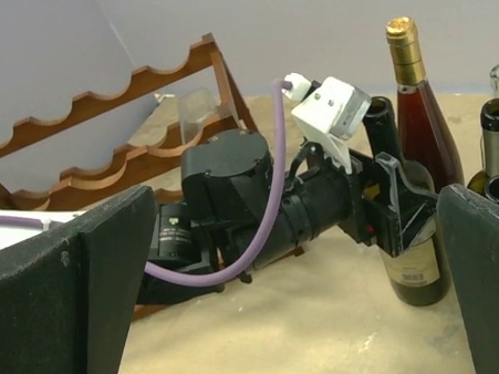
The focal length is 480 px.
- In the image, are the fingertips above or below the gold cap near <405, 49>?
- below
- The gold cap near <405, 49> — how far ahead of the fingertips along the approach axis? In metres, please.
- ~0.270m
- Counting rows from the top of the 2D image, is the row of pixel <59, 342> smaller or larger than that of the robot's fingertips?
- larger
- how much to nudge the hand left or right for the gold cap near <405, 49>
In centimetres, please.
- right by 10.0cm
